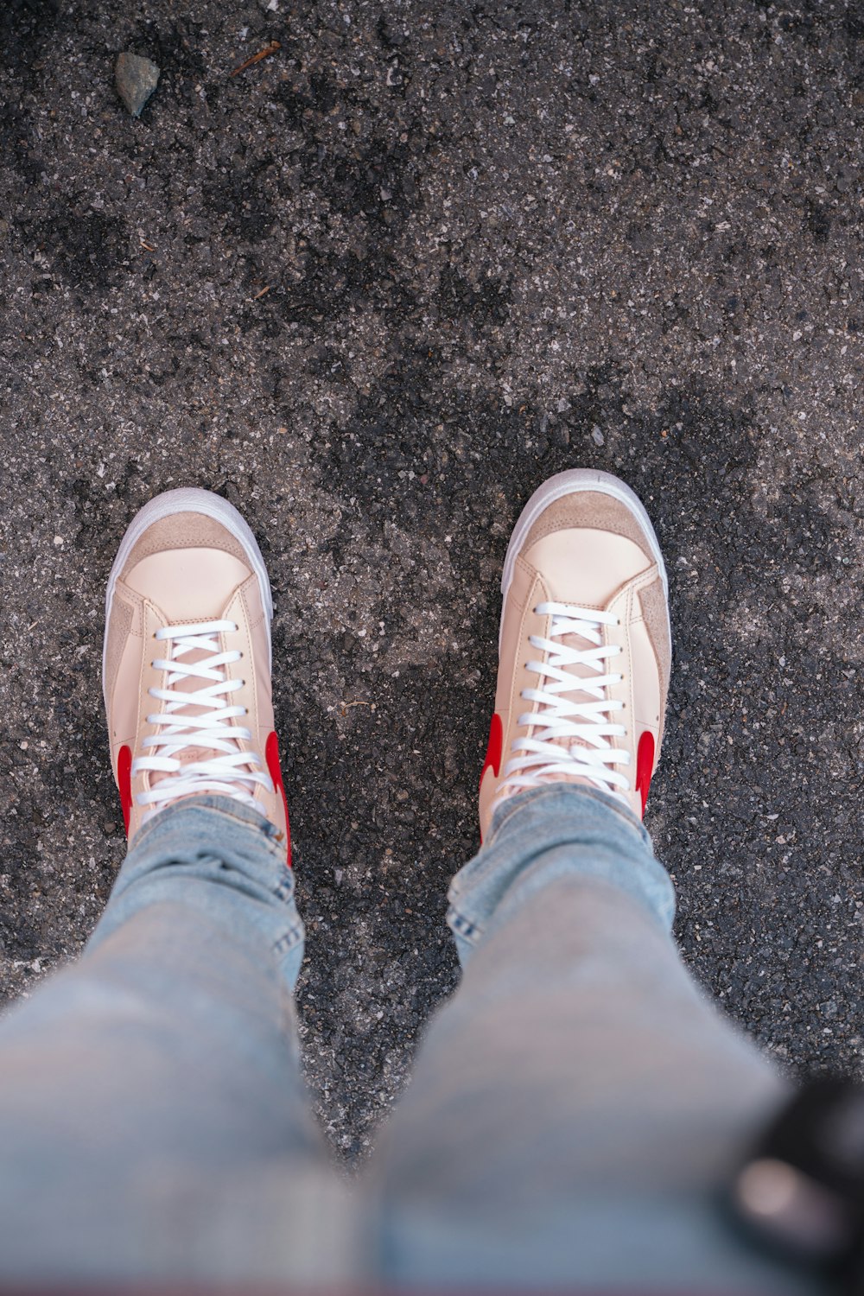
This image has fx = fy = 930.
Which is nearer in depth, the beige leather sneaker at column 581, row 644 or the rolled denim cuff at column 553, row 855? The rolled denim cuff is in front.
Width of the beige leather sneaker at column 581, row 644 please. Just about 11.7 cm.
